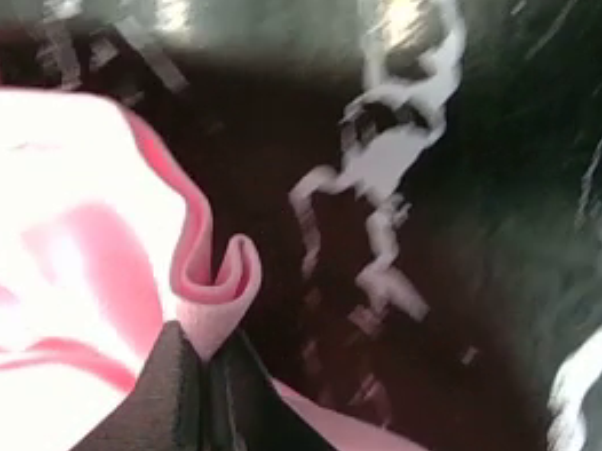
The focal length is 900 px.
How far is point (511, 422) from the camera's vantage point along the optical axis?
0.562ft

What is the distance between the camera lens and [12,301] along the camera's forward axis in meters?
0.222

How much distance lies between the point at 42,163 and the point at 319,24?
73mm

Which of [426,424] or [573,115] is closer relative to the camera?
[573,115]

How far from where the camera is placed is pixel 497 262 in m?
0.154

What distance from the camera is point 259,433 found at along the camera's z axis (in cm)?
9.5

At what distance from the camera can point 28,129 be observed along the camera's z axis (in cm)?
18.3

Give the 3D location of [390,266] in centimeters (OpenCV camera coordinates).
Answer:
(1.6, 0.8, 16.6)

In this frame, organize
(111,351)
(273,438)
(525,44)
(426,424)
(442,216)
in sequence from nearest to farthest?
(273,438), (525,44), (442,216), (426,424), (111,351)

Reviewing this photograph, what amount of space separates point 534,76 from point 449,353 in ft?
0.192

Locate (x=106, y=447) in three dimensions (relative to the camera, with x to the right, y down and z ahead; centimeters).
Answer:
(-2.0, 2.3, 9.0)

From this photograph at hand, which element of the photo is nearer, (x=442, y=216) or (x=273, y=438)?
(x=273, y=438)

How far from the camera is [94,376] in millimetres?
215

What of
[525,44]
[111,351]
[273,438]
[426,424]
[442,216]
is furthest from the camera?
[111,351]

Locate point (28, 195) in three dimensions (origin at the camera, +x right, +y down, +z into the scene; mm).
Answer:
(-61, -7, 196)

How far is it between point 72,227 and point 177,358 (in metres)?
0.081

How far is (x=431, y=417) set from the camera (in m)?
0.181

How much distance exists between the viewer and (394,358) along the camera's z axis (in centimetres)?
17.8

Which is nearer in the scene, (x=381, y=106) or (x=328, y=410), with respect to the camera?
(x=381, y=106)

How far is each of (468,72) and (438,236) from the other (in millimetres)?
32

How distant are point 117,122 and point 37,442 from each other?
115mm

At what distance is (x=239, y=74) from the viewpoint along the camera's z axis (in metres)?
0.160

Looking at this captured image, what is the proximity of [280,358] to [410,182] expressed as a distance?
0.059 m
